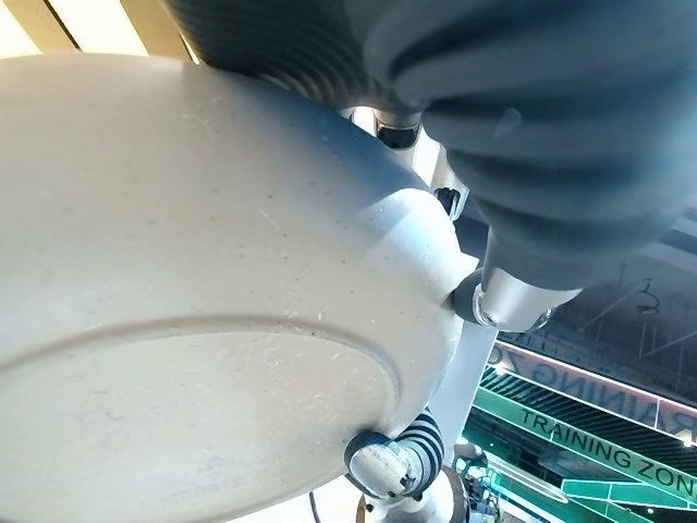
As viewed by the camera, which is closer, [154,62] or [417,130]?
[154,62]

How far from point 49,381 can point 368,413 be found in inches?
5.08

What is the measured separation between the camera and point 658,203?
6.7 cm

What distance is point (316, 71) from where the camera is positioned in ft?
0.266

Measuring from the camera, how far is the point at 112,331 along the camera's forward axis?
9.3 centimetres

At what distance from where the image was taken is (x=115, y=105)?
83 mm

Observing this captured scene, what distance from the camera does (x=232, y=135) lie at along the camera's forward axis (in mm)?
91

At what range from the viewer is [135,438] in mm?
126

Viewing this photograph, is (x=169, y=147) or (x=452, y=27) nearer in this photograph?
(x=452, y=27)

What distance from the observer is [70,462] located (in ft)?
0.404

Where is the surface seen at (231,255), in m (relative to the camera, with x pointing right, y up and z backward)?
(-0.036, 0.007, -0.097)

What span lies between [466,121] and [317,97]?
4.5 cm

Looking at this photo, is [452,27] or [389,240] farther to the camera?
[389,240]

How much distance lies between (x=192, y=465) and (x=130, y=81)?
0.149m

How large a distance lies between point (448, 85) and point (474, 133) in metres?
0.010

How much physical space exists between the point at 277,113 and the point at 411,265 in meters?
0.057

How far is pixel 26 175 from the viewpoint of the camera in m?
0.076

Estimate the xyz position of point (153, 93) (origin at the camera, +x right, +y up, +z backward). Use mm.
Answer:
(-51, 47, -86)

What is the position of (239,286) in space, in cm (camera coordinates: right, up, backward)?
(-3.5, -0.1, -10.1)

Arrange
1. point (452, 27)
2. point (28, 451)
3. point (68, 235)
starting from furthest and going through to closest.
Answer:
1. point (28, 451)
2. point (68, 235)
3. point (452, 27)

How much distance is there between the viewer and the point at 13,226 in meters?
0.076

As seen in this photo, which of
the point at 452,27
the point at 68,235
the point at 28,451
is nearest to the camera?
the point at 452,27

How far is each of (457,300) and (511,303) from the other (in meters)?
0.031
